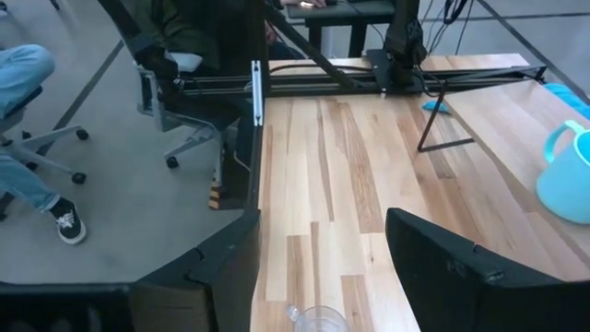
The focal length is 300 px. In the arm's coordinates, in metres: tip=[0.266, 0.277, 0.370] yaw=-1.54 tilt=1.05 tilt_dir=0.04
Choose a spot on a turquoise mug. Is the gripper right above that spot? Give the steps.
Turquoise mug: pixel (564, 180)
Going straight down, the gripper lands: below the image
Error right in the image ~ 0.304 m
Error up in the image ~ 0.156 m
Image right, in the arm's axes = (cos(yaw), sin(yaw)) = (cos(-1.54), sin(-1.54)) = (0.031, -1.000)
Image up, in the arm's axes = (-sin(yaw), cos(yaw)) = (1.000, 0.031)
Move = error right * image right + error up * image up = 0.304 * (0.031, -1.000) + 0.156 * (1.000, 0.031) = (0.165, -0.299) m
Goal = tip + move = (0.266, 0.277) + (0.165, -0.299) = (0.431, -0.022) m
Length of the move = sqrt(0.165**2 + (-0.299)**2) = 0.342 m
Lined up (within 0.02 m)? 0.342 >= 0.02, so no
